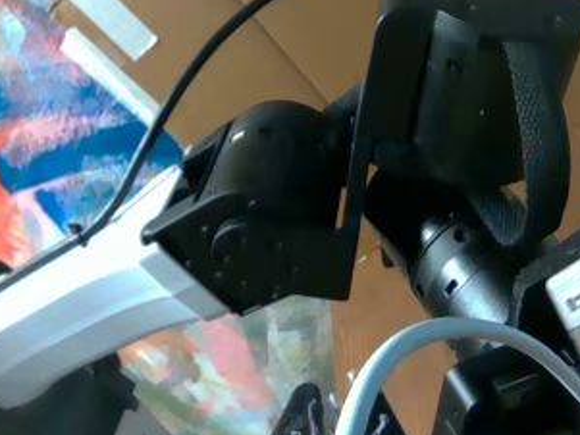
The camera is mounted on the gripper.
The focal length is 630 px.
Along the viewing direction, how far away is the spot at pixel [222, 372]? Use a full sentence.
Along the camera's viewing axis, the spot at pixel [222, 372] is 1219 millimetres out.

how far past the spot at pixel [193, 164] is the spot at pixel [214, 332], depth-wise
Use a full sentence.
The range offset of the spot at pixel [214, 332] beyond the spot at pixel [193, 164] is 882 millimetres.

Depth estimate for the spot at pixel [501, 393], please. Use a full sentence.
Looking through the camera, the spot at pixel [501, 393] is about 182 millimetres away.

